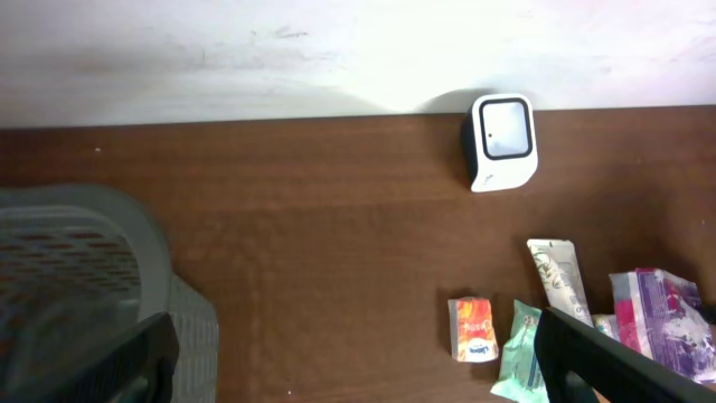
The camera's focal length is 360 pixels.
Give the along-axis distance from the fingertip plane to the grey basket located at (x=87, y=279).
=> 23.8 cm
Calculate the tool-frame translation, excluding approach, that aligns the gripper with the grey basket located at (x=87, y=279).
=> left by 28.9 cm; down by 17.2 cm
